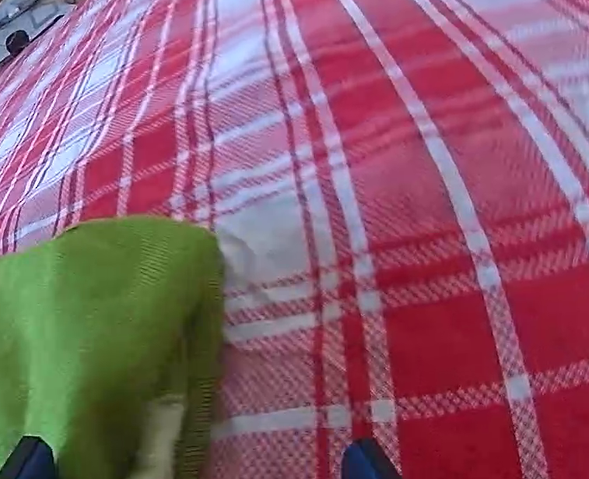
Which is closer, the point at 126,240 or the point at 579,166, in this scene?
the point at 579,166

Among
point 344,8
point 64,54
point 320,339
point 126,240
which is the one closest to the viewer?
point 320,339

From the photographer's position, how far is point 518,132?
0.578ft

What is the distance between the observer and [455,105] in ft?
0.658

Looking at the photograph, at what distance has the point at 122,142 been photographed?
1.048 ft

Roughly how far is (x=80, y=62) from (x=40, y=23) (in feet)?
2.518

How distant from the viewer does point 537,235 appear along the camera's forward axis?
147 mm

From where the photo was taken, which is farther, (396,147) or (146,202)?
(146,202)

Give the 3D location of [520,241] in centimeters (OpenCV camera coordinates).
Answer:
(7.6, -0.2, 14.8)

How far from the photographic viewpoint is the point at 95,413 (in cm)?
12.8

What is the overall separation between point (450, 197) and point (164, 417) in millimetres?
127

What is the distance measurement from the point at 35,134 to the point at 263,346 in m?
0.434

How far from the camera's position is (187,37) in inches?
16.17

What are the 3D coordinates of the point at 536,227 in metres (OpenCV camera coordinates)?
(0.083, -0.007, 0.149)

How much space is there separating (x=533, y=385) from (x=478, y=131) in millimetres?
107

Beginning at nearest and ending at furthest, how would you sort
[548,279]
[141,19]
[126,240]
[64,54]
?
1. [548,279]
2. [126,240]
3. [141,19]
4. [64,54]

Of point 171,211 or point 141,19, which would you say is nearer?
point 171,211

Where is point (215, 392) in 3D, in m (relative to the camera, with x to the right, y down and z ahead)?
(-0.027, 0.054, 0.161)

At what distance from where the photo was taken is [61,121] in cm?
44.4

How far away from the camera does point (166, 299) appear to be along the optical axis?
16.3 cm

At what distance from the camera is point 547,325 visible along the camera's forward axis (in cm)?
12.8

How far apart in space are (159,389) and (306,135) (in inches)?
5.52

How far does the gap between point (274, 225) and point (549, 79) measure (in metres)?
0.144
